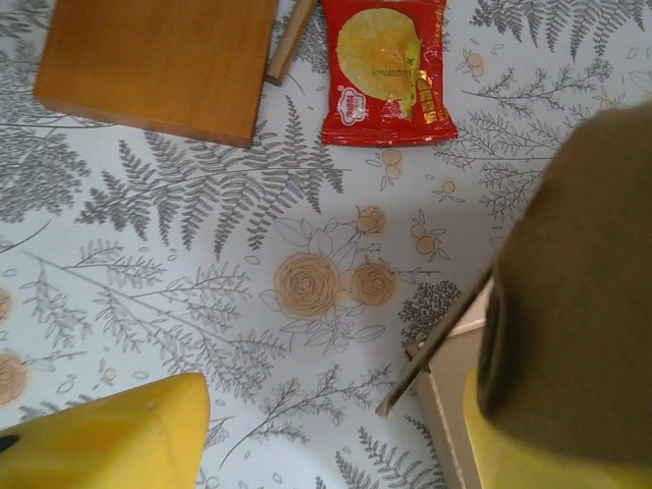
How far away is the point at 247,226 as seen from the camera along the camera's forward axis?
9.49 inches

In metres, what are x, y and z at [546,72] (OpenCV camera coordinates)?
(0.157, -0.124, 0.283)

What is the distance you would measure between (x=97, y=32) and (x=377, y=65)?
16.4 cm

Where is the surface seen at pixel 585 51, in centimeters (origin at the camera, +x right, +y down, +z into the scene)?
(18.9, -14.3, 29.0)

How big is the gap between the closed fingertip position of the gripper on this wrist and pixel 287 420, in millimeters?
157

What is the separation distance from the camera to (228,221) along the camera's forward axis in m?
0.24

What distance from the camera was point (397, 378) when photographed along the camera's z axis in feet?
0.80

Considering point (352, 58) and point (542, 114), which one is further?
point (542, 114)

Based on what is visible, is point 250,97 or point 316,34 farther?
point 316,34

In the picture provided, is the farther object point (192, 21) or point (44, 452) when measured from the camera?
point (192, 21)

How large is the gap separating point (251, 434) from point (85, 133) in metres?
0.20

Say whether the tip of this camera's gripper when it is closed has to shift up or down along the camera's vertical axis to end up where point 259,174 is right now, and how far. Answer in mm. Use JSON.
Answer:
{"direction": "up", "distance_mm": 78}

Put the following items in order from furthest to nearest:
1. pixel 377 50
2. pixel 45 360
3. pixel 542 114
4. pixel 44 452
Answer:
pixel 542 114, pixel 377 50, pixel 45 360, pixel 44 452

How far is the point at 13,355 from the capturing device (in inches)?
8.48

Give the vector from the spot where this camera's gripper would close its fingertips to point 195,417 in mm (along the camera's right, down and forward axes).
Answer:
(-31, 3, -9)

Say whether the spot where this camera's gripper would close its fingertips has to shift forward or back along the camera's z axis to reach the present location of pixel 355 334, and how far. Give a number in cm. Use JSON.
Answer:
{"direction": "forward", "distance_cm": 15.0}

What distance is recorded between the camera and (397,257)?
25.3cm

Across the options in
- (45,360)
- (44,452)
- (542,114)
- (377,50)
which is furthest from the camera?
(542,114)

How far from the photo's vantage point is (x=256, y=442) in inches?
9.00

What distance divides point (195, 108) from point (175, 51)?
1.42 inches

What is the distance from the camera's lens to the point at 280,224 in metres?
0.24

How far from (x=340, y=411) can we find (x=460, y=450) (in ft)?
0.26

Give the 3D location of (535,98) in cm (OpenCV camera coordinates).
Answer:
(14.6, -10.4, 28.0)

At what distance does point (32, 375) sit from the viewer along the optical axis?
216mm

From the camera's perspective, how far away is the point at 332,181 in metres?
0.25

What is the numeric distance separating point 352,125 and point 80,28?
16.4cm

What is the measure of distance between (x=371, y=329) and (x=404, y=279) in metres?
0.04
